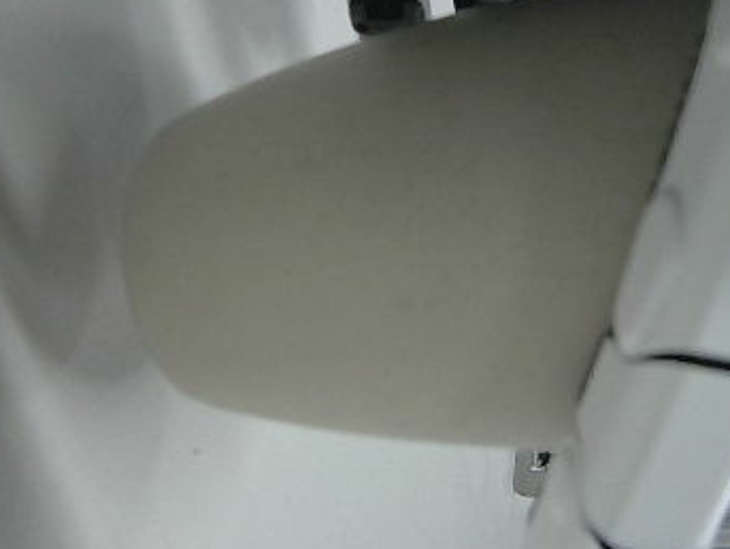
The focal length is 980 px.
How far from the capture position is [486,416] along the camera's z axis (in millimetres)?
121

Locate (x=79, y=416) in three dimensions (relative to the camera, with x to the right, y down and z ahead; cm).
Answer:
(-4.8, 2.4, 17.9)

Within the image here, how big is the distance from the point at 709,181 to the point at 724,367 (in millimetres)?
17

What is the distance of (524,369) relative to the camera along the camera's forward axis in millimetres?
115

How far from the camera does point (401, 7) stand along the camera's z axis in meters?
0.17

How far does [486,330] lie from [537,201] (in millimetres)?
17

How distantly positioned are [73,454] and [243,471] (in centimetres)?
6.8

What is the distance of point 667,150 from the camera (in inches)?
3.59

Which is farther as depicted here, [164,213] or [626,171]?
[164,213]

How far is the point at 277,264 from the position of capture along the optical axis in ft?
0.42

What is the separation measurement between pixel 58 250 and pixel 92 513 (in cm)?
4.6

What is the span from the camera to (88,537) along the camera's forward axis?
180 mm

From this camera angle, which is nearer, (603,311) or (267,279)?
(603,311)

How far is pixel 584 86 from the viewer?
107 millimetres

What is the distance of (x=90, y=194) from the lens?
0.18 metres

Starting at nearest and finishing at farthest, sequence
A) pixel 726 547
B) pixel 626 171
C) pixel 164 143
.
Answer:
1. pixel 626 171
2. pixel 164 143
3. pixel 726 547

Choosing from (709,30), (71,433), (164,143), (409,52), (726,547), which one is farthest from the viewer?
(726,547)

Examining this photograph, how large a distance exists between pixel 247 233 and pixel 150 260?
0.02 m

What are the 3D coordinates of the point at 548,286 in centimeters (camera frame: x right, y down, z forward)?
(2.0, 0.1, 10.9)

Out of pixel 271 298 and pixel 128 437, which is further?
pixel 128 437

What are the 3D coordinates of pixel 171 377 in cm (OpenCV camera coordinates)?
(-2.9, 1.5, 15.6)

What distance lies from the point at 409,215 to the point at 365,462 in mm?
221

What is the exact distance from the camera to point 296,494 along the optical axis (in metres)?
0.27
